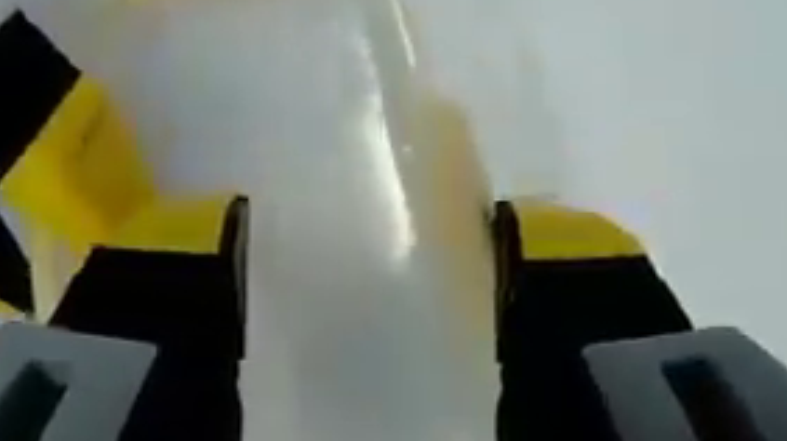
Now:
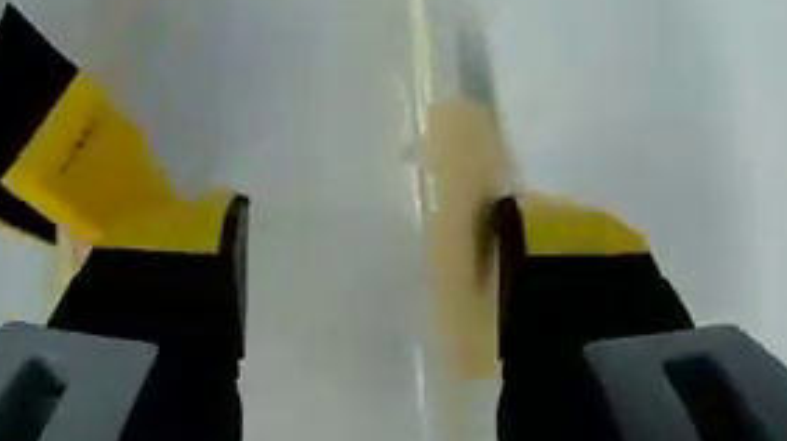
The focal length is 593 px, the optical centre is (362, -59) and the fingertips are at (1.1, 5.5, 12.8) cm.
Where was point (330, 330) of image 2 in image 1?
[326, 344]
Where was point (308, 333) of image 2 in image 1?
[302, 351]
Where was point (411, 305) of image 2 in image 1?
[409, 308]
